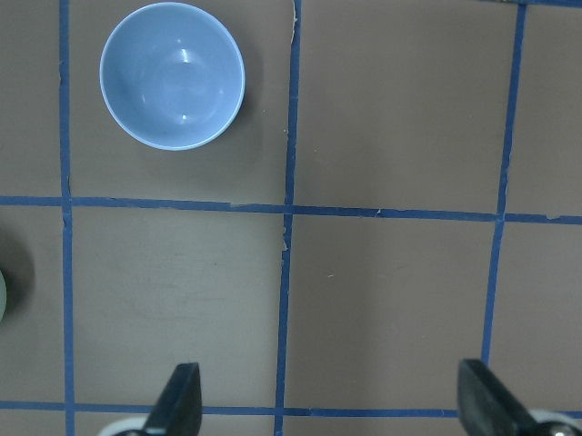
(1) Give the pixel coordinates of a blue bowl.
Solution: <171, 76>
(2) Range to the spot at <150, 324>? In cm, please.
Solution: Around 47.9 cm.
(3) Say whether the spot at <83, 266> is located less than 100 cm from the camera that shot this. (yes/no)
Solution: Yes.
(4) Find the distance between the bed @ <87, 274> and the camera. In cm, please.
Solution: Not in view.
